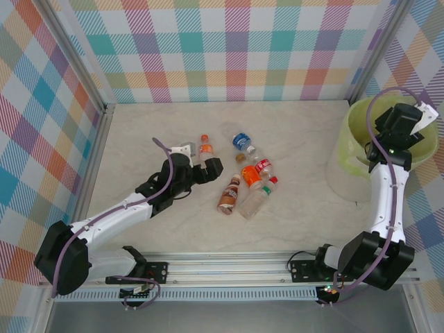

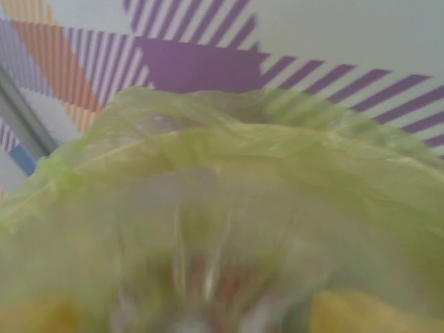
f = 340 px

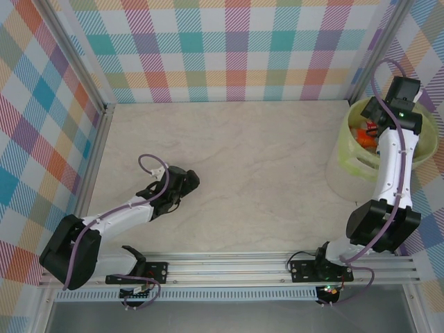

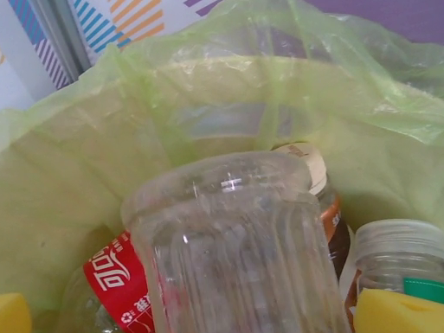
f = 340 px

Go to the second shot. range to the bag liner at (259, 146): 17.2 cm
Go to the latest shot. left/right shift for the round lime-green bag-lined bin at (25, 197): left by 7.2 cm
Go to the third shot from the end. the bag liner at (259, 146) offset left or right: right by 3.5 cm
